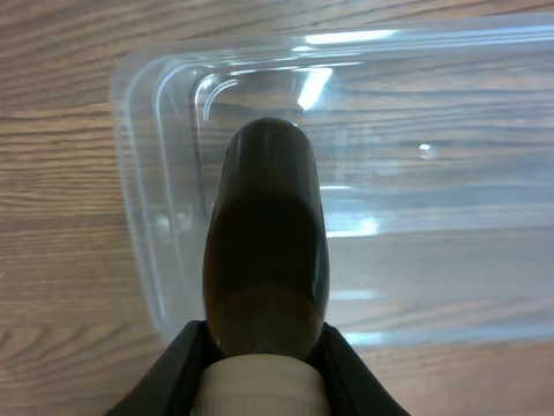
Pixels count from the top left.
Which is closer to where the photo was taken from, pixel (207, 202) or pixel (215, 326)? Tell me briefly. Pixel (215, 326), by the look of it.
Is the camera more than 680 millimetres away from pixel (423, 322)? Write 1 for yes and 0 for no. 0
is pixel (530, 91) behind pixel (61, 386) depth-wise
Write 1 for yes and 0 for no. 0
